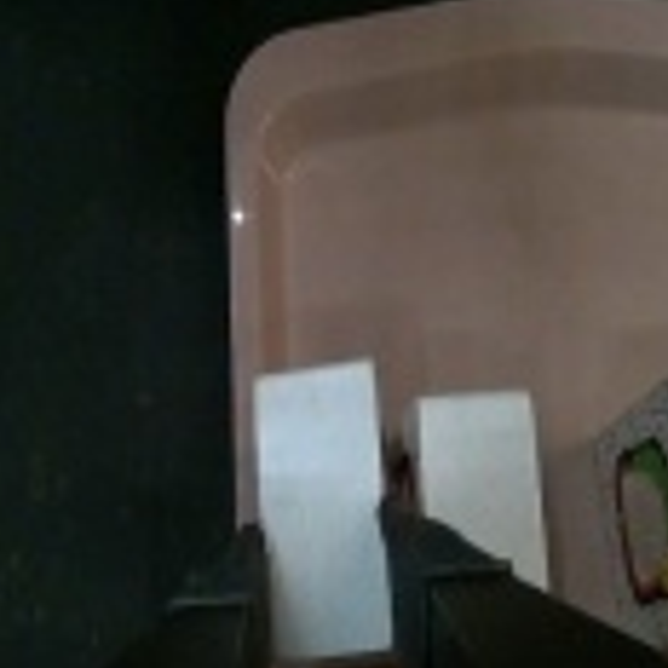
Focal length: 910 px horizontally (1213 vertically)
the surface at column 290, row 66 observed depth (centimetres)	21.2
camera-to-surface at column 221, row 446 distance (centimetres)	19.8
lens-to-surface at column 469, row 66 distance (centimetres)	21.5
